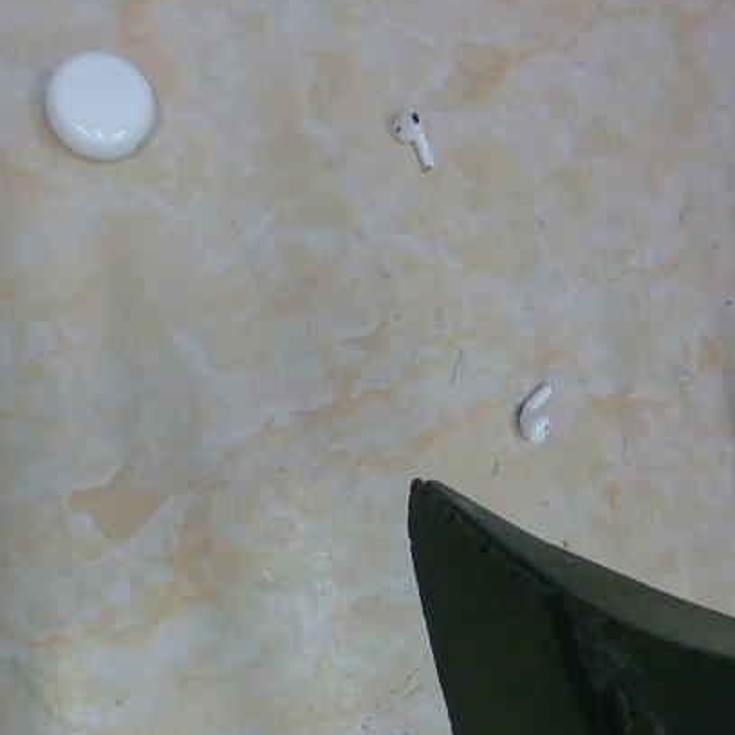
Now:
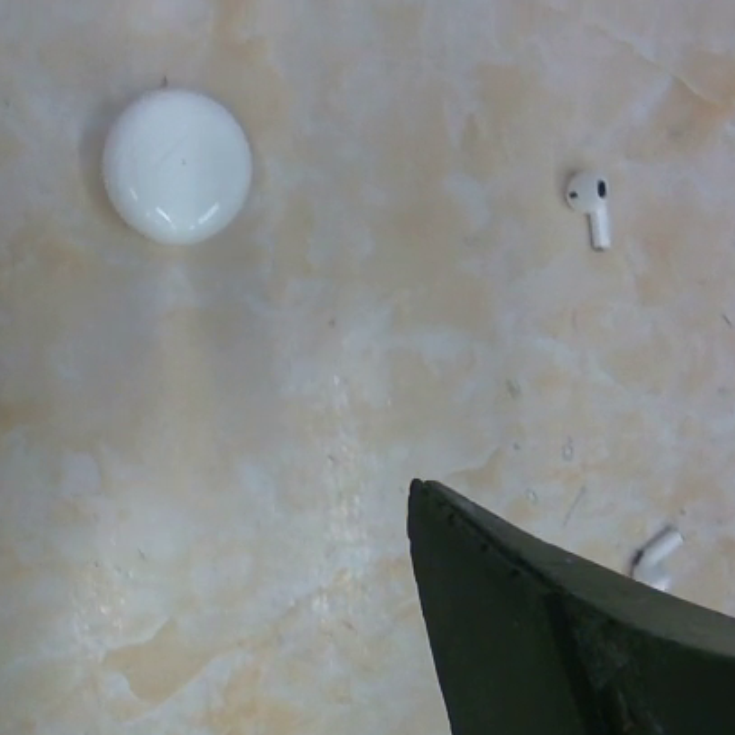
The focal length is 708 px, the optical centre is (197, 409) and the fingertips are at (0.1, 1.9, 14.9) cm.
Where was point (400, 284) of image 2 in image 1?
[279, 195]
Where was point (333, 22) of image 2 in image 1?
[204, 24]
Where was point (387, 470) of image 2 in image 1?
[293, 336]
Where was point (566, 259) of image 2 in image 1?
[405, 177]
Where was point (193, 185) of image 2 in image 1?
[111, 110]
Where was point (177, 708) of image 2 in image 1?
[140, 548]
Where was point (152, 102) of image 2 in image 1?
[78, 58]
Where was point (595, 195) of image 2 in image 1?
[412, 124]
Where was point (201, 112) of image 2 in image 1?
[114, 63]
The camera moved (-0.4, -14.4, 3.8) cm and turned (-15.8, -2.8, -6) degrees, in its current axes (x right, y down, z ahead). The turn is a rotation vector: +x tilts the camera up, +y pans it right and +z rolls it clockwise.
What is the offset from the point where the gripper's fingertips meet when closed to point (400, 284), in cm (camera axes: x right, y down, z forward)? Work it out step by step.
In image 1: (279, 195)
Lens distortion: small
Corrected for the turn = (279, 195) rotated by (15.8, 2.8, 6) degrees = (364, -33)
Disparity in y = -33 − 284 = -317 px
Pixels from centre = -33 − 409 = -442 px
Depth = (focal length × move down − pixels from centre × move ahead) ÷ disparity = (708 × (-14.4) − (-442) × 3.8) ÷ (-317) = (-10195.2 − (-1679.6)) ÷ (-317) = -8515.6 ÷ (-317) = 26.9 cm
Right of the camera = (x − centre x) × depth ÷ focal length = (400 − 197) × 26.9 ÷ 708 = 7.7 cm
Down from the camera = (y − centre y) × depth ÷ focal length = (284 − 409) × 26.9 ÷ 708 = -4.7 cm
From the fingertips = (right, down, depth) − fingertips = (7.7, -4.7, 26.9) − (0.1, 1.9, 14.9) = (7.6, -6.6, 12.0) cm
If I closed now, would that point be between the fingertips? no
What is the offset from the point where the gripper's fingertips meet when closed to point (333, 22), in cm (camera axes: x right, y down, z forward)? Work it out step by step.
In image 1: (204, 24)
Lens distortion: small
Corrected for the turn = (204, 24) rotated by (15.8, 2.8, 6) degrees = (306, -279)
Disparity in y = -279 − 22 = -301 px
Pixels from centre = -279 − 409 = -688 px
Depth = (focal length × move down − pixels from centre × move ahead) ÷ disparity = (708 × (-14.4) − (-688) × 3.8) ÷ (-301) = (-10195.2 − (-2614.4)) ÷ (-301) = -7580.8 ÷ (-301) = 25.2 cm
Right of the camera = (x − centre x) × depth ÷ focal length = (333 − 197) × 25.2 ÷ 708 = 4.8 cm
Down from the camera = (y − centre y) × depth ÷ focal length = (22 − 409) × 25.2 ÷ 708 = -13.8 cm
From the fingertips = (right, down, depth) − fingertips = (4.8, -13.8, 25.2) − (0.1, 1.9, 14.9) = (4.7, -15.7, 10.3) cm
If I closed now, would that point be between the fingertips? no
